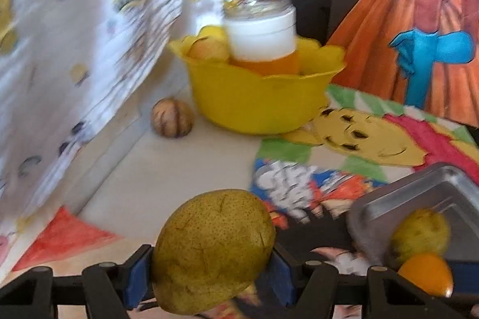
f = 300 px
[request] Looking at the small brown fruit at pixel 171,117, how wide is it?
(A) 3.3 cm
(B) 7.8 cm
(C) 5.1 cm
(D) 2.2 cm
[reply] C
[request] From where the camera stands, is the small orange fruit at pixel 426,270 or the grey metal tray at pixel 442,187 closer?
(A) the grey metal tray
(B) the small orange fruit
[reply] B
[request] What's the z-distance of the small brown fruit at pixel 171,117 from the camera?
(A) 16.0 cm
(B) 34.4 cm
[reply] B
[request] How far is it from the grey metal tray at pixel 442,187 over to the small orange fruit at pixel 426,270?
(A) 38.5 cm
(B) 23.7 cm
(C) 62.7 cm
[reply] B
